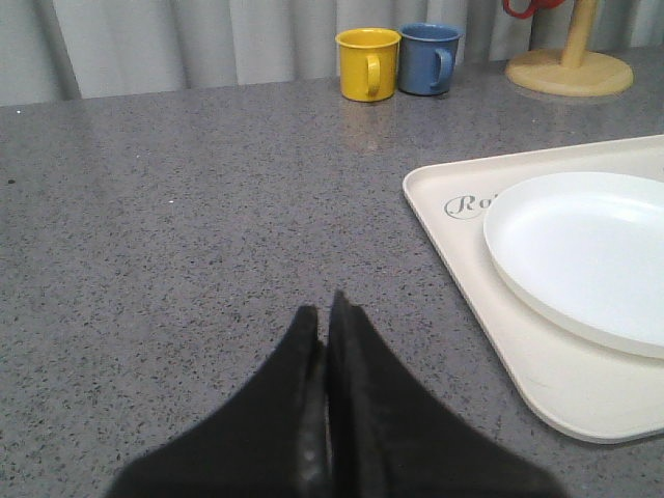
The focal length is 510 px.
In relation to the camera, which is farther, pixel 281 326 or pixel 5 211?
pixel 5 211

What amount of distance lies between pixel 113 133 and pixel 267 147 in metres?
0.182

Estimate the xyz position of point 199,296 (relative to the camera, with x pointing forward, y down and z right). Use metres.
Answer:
(0.344, 0.047, -0.090)

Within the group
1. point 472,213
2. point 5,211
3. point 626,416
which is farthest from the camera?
point 5,211

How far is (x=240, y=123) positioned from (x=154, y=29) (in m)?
0.176

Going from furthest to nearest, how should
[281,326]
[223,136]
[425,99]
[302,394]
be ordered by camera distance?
1. [425,99]
2. [223,136]
3. [281,326]
4. [302,394]

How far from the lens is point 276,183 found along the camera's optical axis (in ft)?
1.531

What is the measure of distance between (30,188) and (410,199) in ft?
1.137

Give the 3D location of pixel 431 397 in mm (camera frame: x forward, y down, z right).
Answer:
(79, 27, 15)

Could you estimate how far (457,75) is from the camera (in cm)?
68.9

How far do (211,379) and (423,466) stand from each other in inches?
9.76

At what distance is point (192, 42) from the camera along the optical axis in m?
0.662

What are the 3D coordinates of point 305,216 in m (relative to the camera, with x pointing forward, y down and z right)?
(0.420, -0.008, -0.023)

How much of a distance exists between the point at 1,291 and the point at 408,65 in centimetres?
47.8

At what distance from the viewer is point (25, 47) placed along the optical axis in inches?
24.27

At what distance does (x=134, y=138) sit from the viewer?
55.5 cm

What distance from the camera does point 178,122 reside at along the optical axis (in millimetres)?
588

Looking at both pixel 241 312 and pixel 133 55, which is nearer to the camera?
pixel 241 312

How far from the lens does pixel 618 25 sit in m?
0.738

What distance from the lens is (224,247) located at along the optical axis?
0.387m

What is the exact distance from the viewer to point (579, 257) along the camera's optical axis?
359mm

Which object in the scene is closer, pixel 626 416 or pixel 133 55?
pixel 626 416
